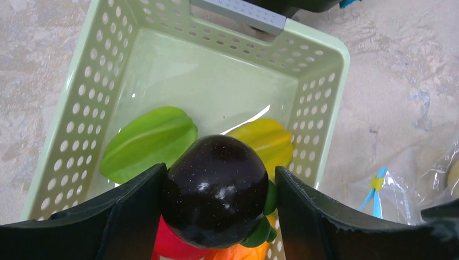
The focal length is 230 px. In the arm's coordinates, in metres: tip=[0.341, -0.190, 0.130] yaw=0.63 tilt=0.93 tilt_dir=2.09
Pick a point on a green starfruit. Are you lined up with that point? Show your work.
Green starfruit: pixel (148, 141)
Where the gripper would land if lowered vertically: (220, 169)
Error right in the picture ≈ -0.055 m
Error up in the picture ≈ 0.019 m
Picture right, in the arm's axes = (cos(yaw), sin(yaw)) = (cos(0.63), sin(0.63)) = (0.808, 0.589)
Picture up, in the arm's axes = (-sin(yaw), cos(yaw)) = (-0.589, 0.808)
Move = error right * picture right + error up * picture up = -0.055 * (0.808, 0.589) + 0.019 * (-0.589, 0.808) = (-0.056, -0.017) m
Goal = tip + move = (0.341, -0.190) + (-0.056, -0.017) = (0.285, -0.207) m
Length of the move = sqrt((-0.056)^2 + (-0.017)^2) = 0.059 m
Lined up (within 0.02 m)? 0.059 >= 0.02, so no
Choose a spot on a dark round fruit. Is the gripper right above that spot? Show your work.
Dark round fruit: pixel (217, 162)
Where the gripper would land if lowered vertically: (220, 169)
Error right in the picture ≈ -0.005 m
Error up in the picture ≈ 0.006 m
Picture right, in the arm's axes = (cos(yaw), sin(yaw)) = (cos(0.63), sin(0.63)) = (0.808, 0.589)
Picture up, in the arm's axes = (-sin(yaw), cos(yaw)) = (-0.589, 0.808)
Move = error right * picture right + error up * picture up = -0.005 * (0.808, 0.589) + 0.006 * (-0.589, 0.808) = (-0.008, 0.002) m
Goal = tip + move = (0.341, -0.190) + (-0.008, 0.002) = (0.333, -0.188) m
Length of the move = sqrt((-0.008)^2 + 0.002^2) = 0.008 m
Lined up (within 0.02 m)? 0.008 < 0.02, so yes
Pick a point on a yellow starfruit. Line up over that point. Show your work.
Yellow starfruit: pixel (264, 138)
Where the gripper would land if lowered vertically: (220, 169)
Error right in the picture ≈ 0.047 m
Error up in the picture ≈ 0.022 m
Picture right, in the arm's axes = (cos(yaw), sin(yaw)) = (cos(0.63), sin(0.63)) = (0.808, 0.589)
Picture up, in the arm's axes = (-sin(yaw), cos(yaw)) = (-0.589, 0.808)
Move = error right * picture right + error up * picture up = 0.047 * (0.808, 0.589) + 0.022 * (-0.589, 0.808) = (0.025, 0.045) m
Goal = tip + move = (0.341, -0.190) + (0.025, 0.045) = (0.366, -0.145) m
Length of the move = sqrt(0.025^2 + 0.045^2) = 0.051 m
Lined up before moving (within 0.02 m)? 0.051 >= 0.02, so no
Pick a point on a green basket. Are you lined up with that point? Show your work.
Green basket: pixel (319, 109)
Where the gripper would land if lowered vertically: (220, 169)
Error right in the picture ≈ 0.098 m
Error up in the picture ≈ 0.051 m
Picture right, in the arm's axes = (cos(yaw), sin(yaw)) = (cos(0.63), sin(0.63)) = (0.808, 0.589)
Picture up, in the arm's axes = (-sin(yaw), cos(yaw)) = (-0.589, 0.808)
Move = error right * picture right + error up * picture up = 0.098 * (0.808, 0.589) + 0.051 * (-0.589, 0.808) = (0.049, 0.099) m
Goal = tip + move = (0.341, -0.190) + (0.049, 0.099) = (0.390, -0.091) m
Length of the move = sqrt(0.049^2 + 0.099^2) = 0.110 m
Lined up (within 0.02 m)? 0.110 >= 0.02, so no
